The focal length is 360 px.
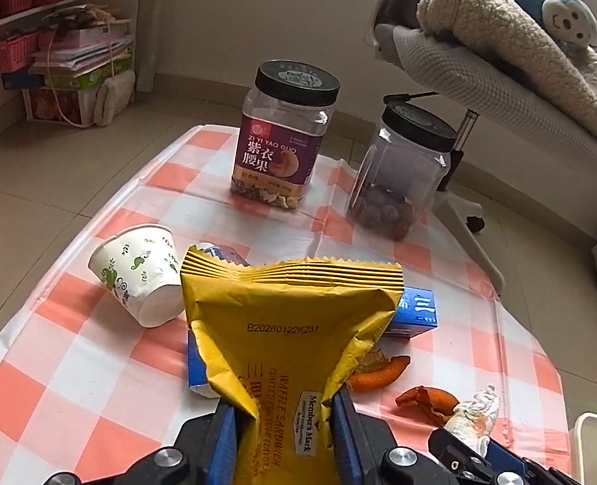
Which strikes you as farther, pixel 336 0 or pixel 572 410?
pixel 336 0

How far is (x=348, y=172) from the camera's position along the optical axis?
21.96 inches

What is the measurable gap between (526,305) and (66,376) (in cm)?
108.6

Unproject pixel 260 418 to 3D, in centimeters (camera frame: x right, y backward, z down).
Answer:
(-1.2, -10.4, 5.6)

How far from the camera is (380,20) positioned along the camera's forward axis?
715 mm

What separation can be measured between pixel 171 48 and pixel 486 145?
1.23 metres

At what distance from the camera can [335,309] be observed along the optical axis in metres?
0.11

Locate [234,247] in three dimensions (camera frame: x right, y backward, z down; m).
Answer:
(-0.070, -0.392, 0.005)

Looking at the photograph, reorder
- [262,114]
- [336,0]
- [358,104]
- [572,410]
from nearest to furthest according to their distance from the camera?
[262,114], [572,410], [336,0], [358,104]

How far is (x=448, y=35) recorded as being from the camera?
445 millimetres

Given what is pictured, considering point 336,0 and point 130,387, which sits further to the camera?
point 336,0

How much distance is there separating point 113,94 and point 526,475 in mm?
1300

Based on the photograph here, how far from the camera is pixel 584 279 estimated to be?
1.13 metres

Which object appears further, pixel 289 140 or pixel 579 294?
pixel 579 294

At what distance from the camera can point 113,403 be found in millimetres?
237

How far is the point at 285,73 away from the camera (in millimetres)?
372

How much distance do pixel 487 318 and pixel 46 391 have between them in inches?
19.28

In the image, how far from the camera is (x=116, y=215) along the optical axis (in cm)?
38.8

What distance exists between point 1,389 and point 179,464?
0.28m

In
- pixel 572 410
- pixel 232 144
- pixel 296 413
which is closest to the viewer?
pixel 296 413

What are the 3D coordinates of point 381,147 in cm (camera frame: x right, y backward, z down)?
(9.6, -40.4, -11.3)

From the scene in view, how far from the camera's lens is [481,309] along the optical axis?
1.362 ft

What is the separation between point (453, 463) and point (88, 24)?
1282 millimetres
